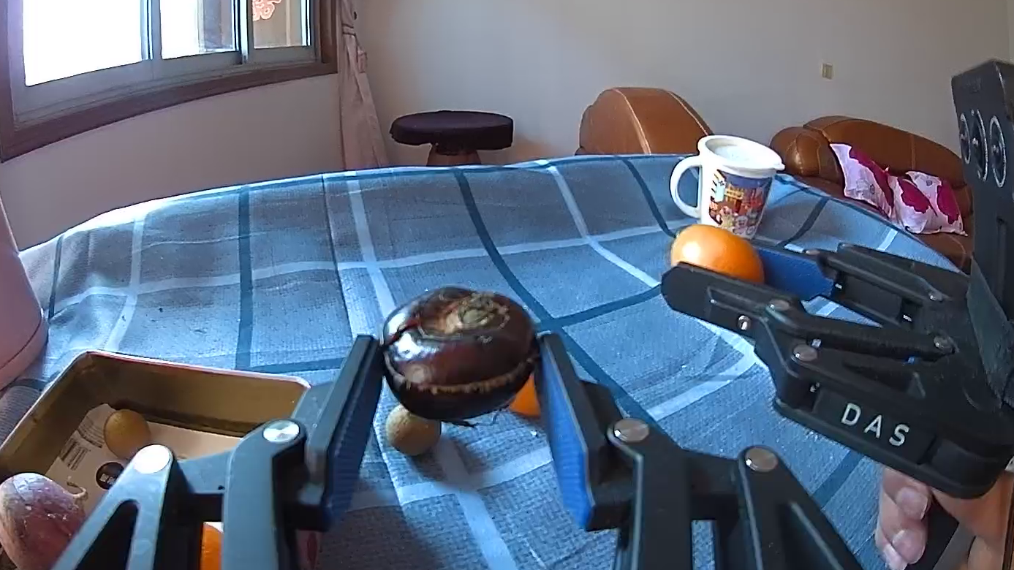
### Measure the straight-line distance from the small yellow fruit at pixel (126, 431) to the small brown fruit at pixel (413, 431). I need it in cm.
14.8 cm.

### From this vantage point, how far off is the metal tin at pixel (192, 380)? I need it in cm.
18.0 cm.

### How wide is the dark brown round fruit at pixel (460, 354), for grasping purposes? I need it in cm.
4.0 cm.

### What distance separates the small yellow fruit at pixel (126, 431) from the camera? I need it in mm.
162 mm.

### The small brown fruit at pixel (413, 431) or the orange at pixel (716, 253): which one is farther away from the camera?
The small brown fruit.

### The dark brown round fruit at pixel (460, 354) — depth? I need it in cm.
10.3 cm.

